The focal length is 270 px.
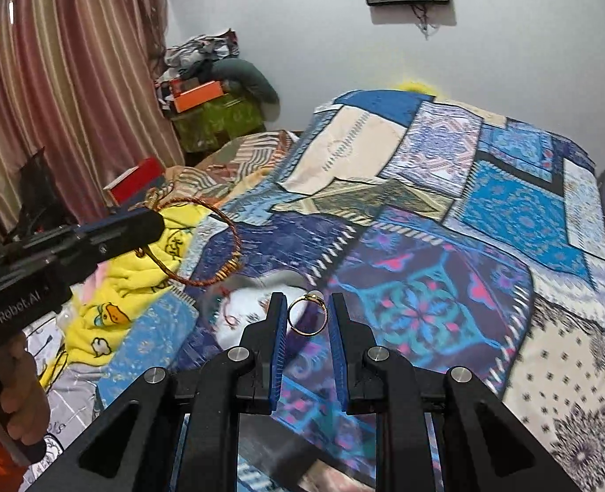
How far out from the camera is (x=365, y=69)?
3.856 feet

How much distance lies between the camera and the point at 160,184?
1036 millimetres

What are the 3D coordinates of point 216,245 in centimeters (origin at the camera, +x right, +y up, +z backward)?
(-12.4, 0.1, -38.2)

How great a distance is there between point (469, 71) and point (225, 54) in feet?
4.42

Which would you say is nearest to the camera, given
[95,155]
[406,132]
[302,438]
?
[302,438]

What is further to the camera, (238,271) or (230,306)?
(238,271)

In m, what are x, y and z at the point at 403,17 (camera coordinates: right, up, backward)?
(0.475, 1.061, -0.870)

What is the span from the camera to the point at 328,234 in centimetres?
31.3

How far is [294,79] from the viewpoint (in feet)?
4.64

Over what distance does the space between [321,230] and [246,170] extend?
2.349 ft

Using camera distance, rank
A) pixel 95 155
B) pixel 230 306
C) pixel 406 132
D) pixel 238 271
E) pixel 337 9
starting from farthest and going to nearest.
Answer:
pixel 95 155 → pixel 337 9 → pixel 406 132 → pixel 238 271 → pixel 230 306

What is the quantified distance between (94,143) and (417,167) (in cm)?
179.8

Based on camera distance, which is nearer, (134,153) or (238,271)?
(238,271)

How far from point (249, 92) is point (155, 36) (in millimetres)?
987

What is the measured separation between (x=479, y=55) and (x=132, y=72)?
2.00 m

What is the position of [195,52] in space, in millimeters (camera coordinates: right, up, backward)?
(-654, 1163, -1247)

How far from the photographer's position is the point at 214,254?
1.180 feet

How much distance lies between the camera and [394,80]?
1.14 metres

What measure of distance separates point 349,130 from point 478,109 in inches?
14.57

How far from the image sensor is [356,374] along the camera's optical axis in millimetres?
74

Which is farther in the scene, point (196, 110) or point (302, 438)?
point (196, 110)

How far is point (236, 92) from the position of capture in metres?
1.41

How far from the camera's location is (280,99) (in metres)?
1.56
